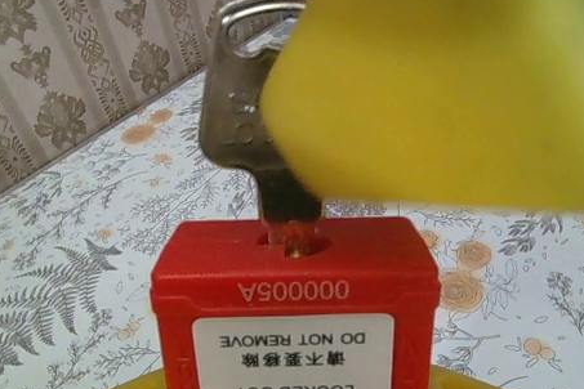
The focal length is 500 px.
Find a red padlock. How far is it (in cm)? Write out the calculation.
Position in the image: (297, 280)
Opposite edges: (163, 367), (429, 367)
Size in the image = 429 - 163 = 266 px
Real size ≈ 3.7 cm
Distance from the camera = focal length * real size / size in the image = 500 * 3.7 / 266 = 7.0 cm
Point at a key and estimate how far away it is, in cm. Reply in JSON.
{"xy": [239, 138], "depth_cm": 6.6}
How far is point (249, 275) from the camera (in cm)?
6.5
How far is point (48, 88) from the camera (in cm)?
57.8
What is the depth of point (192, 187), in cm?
51.4
